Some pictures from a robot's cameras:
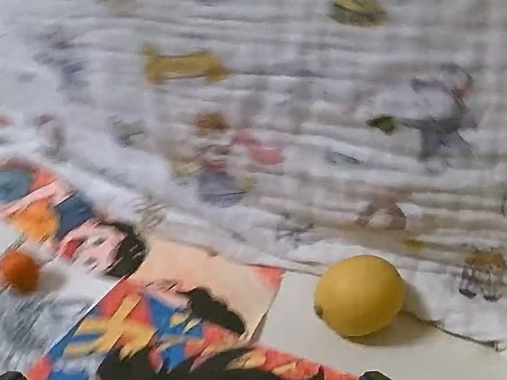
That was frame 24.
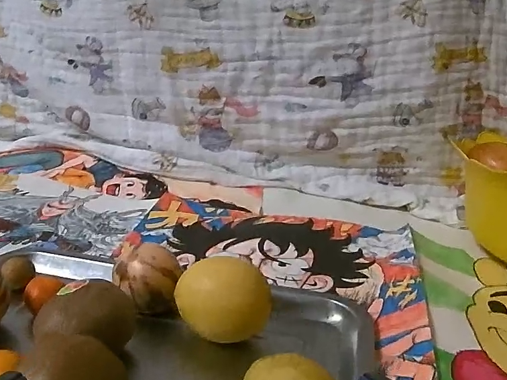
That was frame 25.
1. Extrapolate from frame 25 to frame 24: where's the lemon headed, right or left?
right
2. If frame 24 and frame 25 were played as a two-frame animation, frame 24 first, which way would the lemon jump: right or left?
left
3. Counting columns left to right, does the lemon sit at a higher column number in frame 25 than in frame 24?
no
